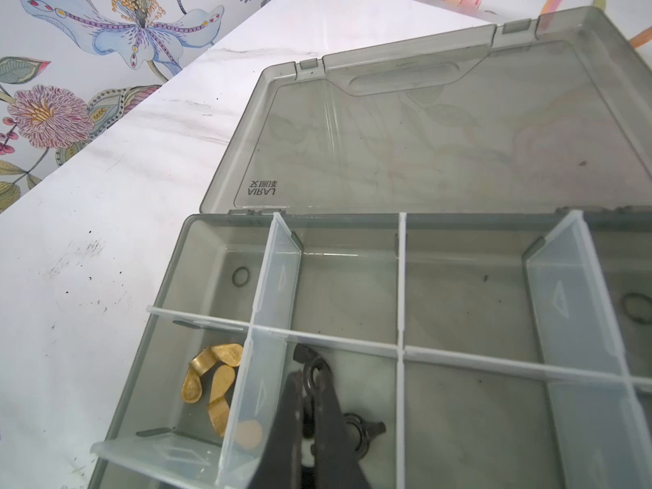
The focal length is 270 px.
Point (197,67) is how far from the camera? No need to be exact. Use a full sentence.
From the viewpoint of this photo, point (197,67) is 363 millimeters away.

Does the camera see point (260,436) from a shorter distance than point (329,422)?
No

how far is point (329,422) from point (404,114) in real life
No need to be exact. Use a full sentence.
The distance separating point (404,114) and point (329,422) is roughly 237 millimeters.

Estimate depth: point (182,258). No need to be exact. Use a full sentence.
By my estimate, point (182,258) is 183 millimeters from the camera.

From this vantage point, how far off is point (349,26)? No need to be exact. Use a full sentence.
The photo places point (349,26) at a depth of 320 millimeters.

